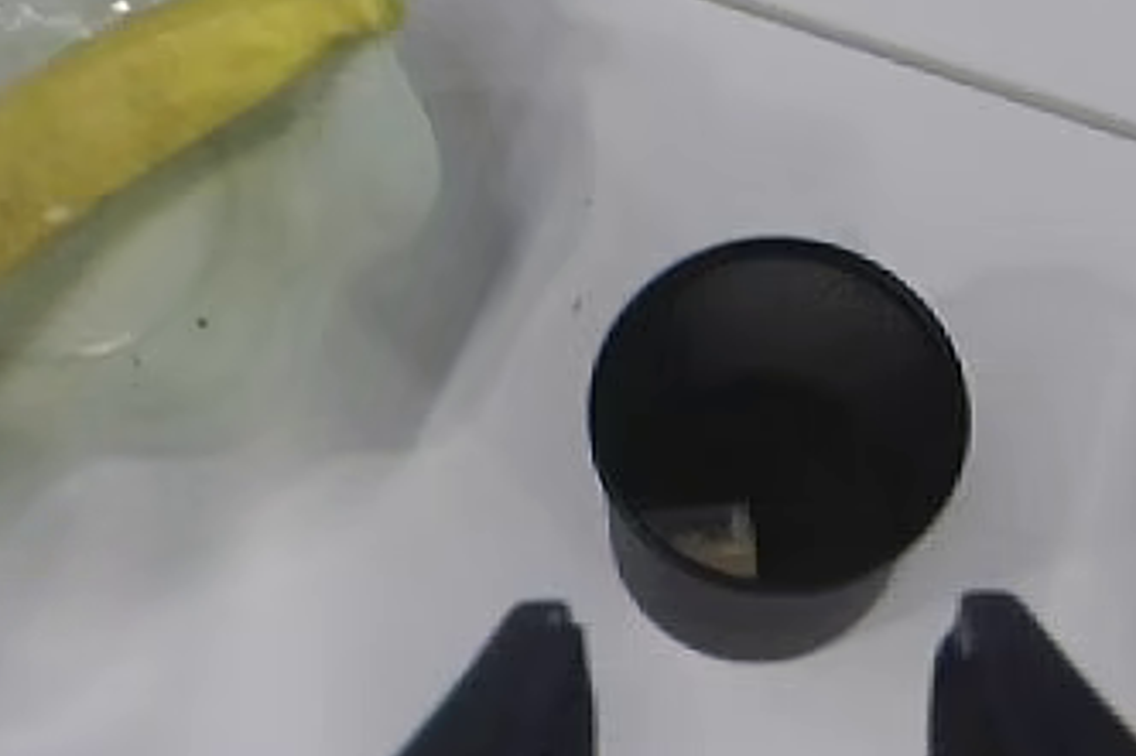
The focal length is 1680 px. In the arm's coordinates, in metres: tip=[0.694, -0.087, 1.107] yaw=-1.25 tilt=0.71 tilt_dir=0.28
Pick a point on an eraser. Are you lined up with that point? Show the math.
Eraser: at (733, 538)
Going straight down, the gripper lands at: (691, 740)
Gap right in the picture ≈ 0.011 m
Gap up in the picture ≈ 0.049 m
Picture right, in the arm's axes = (cos(yaw), sin(yaw)) = (cos(-1.25), sin(-1.25)) = (0.315, -0.949)
Picture up, in the arm's axes = (-sin(yaw), cos(yaw)) = (0.949, 0.315)
Move = gap right × picture right + gap up × picture up = 0.011 × (0.315, -0.949) + 0.049 × (0.949, 0.315) = (0.050, 0.005) m
New position = tip + move = (0.694, -0.087) + (0.050, 0.005) = (0.744, -0.082) m
Distance to move = √(0.050² + 0.005²) = 0.050 m
Lined up (within 0.02 m)? 0.050 ≥ 0.02, so no
